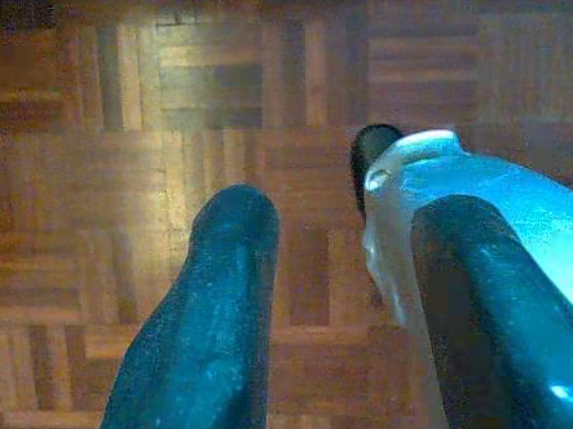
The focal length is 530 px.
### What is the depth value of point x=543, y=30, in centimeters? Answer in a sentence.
The distance between the lens and point x=543, y=30 is 57.1 cm.

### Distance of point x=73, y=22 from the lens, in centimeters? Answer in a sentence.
From the lens, point x=73, y=22 is about 61.8 cm away.

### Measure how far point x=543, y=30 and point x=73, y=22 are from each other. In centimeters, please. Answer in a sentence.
Point x=543, y=30 and point x=73, y=22 sit about 55.5 cm from each other.

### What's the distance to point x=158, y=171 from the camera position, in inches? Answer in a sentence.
The camera is separated from point x=158, y=171 by 25.6 in.

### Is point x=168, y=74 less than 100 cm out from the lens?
yep

